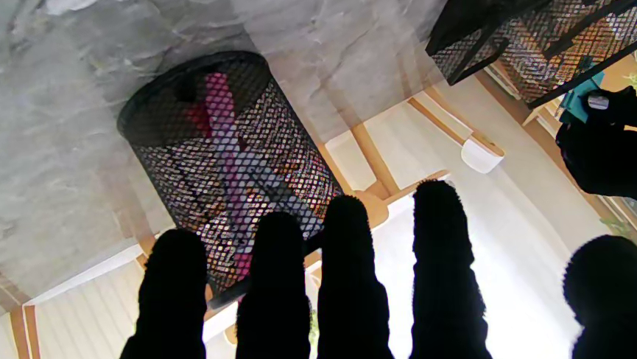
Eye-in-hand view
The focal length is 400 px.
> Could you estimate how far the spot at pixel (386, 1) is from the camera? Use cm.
22.5 centimeters
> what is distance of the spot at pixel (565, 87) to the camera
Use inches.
11.6 inches
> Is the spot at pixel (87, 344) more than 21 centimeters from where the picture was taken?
yes
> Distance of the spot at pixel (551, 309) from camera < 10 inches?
no
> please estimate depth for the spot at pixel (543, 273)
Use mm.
433 millimeters
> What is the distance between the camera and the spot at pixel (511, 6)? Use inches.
10.6 inches
